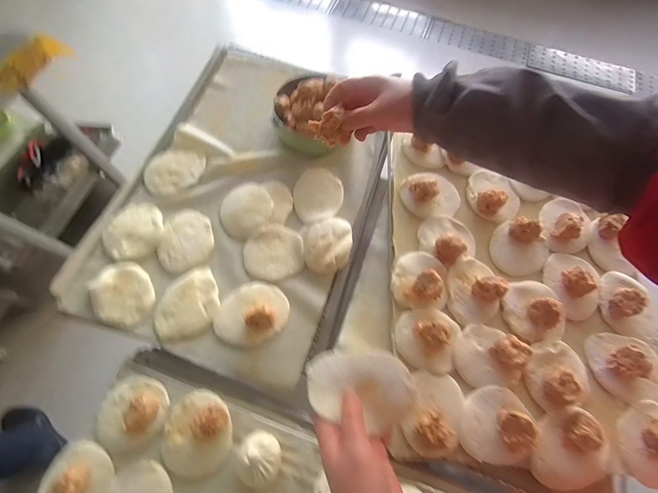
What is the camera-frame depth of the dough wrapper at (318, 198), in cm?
57.1
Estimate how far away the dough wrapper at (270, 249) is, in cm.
52.6
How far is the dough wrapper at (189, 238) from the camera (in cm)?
53.1
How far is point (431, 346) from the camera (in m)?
0.443
